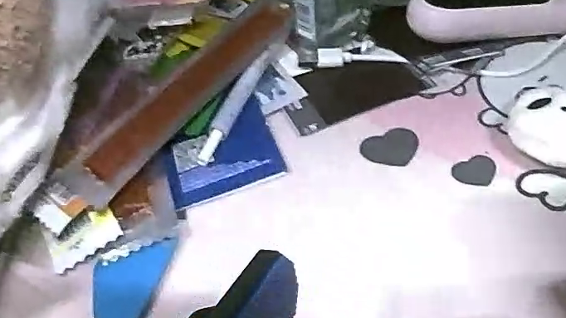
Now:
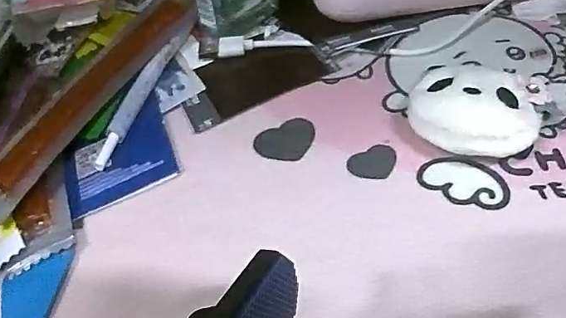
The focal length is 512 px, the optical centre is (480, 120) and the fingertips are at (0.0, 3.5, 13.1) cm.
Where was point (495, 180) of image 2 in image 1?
out of view
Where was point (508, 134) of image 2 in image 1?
out of view
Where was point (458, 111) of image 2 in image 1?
[556, 128]
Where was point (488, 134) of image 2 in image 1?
out of view
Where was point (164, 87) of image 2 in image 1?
[264, 91]
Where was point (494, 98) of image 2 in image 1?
out of view
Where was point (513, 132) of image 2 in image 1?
out of view
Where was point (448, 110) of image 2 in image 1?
[547, 126]
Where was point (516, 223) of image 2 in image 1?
out of view
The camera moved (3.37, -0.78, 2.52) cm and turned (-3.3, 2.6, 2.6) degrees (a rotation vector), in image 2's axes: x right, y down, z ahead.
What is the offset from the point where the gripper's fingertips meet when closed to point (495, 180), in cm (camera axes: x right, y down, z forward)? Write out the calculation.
Same point in image 1: out of view, so can't triangulate
Depth by eye ~ 22.4 cm
Right of the camera = (x - centre x) * depth / focal length = (495 - 480) * 22.4 / 512 = 0.7 cm
Down from the camera = (y - centre y) * depth / focal length = (180 - 120) * 22.4 / 512 = 2.6 cm
From the fingertips = (right, down, depth) - fingertips = (0.7, 2.6, 22.4) - (0.0, 3.5, 13.1) = (0.7, -0.9, 9.3) cm
Would closing now pinch that exact spot? no
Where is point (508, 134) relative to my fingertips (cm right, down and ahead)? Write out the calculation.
Same point in image 1: out of view, so can't triangulate
Depth by eye ~ 21.3 cm
Right of the camera = (x - centre x) * depth / focal length = (508 - 480) * 21.3 / 512 = 1.2 cm
Down from the camera = (y - centre y) * depth / focal length = (134 - 120) * 21.3 / 512 = 0.6 cm
From the fingertips = (right, down, depth) - fingertips = (1.2, 0.6, 21.3) - (0.0, 3.5, 13.1) = (1.2, -2.9, 8.2) cm
Would closing now pinch that exact spot? no
